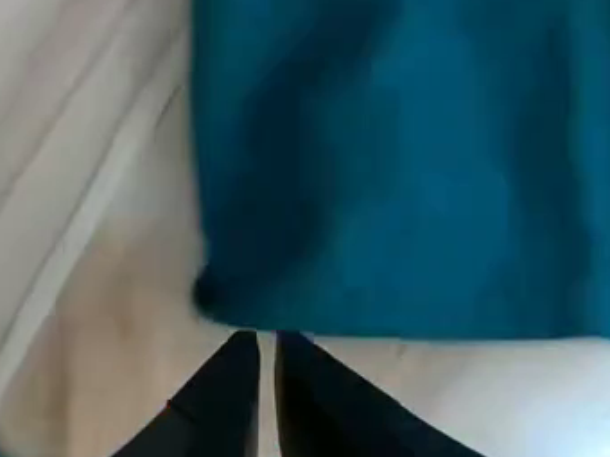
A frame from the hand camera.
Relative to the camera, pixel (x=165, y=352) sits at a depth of 15 cm.
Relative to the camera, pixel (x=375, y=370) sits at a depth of 16 cm.
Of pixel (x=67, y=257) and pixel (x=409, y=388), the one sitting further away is pixel (x=409, y=388).
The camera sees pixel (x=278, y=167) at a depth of 16 cm.
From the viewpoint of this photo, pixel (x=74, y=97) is 15 cm away.
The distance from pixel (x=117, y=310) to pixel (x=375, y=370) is 7 cm.
